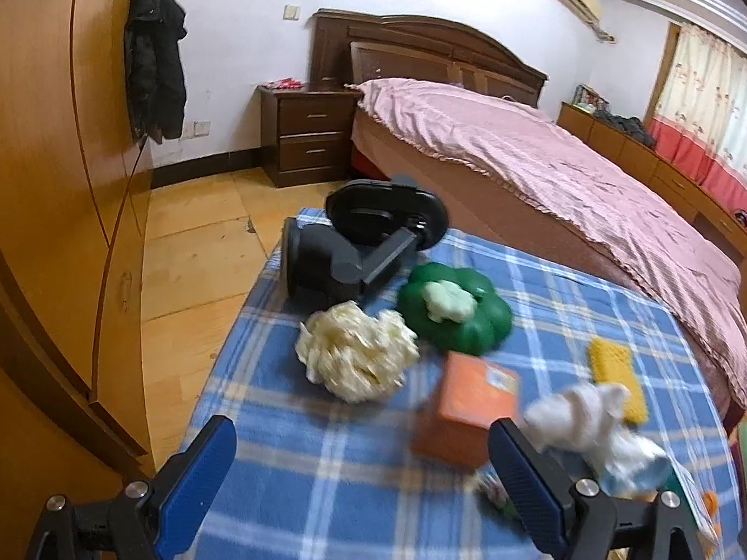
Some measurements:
If you stood in front of the camera looking at it, would the white crumpled tissue be on your right? Answer in JSON. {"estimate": "no"}
Would shoving the white crumpled tissue leftward bring it closer to the middle of the picture? Answer in JSON. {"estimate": "yes"}
If a caption for this image read 'the green toy is on the right, the black dumbbell is on the left', would the caption contain an error? Answer in JSON. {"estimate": "no"}
With y growing downward, would a filter keeping objects whose y is smaller than the y of the cream crumpled wad keep the black dumbbell? Answer in JSON. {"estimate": "yes"}
If you widened the canvas to add room next to the green toy on the side away from the black dumbbell, which edge would you extend, right or left? Answer in JSON. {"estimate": "right"}
